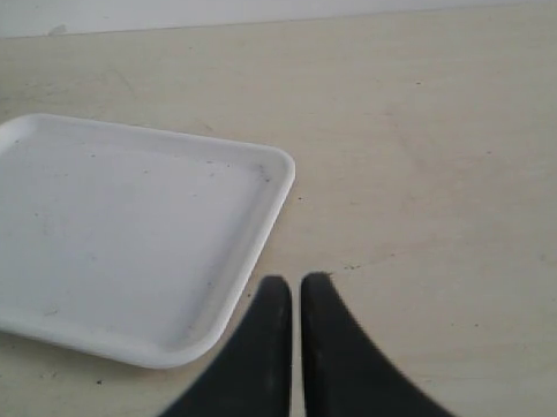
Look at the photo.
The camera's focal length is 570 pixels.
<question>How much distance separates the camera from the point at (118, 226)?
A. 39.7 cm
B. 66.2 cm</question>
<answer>A</answer>
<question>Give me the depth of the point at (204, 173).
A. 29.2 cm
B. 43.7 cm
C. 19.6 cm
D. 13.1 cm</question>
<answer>B</answer>
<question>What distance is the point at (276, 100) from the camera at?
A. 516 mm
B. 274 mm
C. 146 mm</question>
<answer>A</answer>
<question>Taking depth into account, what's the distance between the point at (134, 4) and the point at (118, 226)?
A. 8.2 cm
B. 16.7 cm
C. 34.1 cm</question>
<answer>C</answer>
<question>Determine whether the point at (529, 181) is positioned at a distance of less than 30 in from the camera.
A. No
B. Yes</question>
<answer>B</answer>
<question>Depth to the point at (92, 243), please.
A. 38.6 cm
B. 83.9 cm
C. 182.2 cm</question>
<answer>A</answer>
